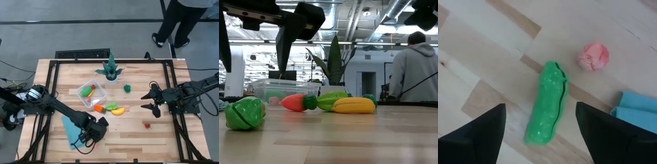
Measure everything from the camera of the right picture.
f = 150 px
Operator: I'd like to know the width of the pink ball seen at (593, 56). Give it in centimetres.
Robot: 2.5
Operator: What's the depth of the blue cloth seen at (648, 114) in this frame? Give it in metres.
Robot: 0.141
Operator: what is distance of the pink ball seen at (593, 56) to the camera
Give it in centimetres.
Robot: 13.7
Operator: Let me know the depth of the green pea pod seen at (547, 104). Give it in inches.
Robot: 5.6
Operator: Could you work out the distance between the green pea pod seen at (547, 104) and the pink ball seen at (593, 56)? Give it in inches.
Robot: 2.5
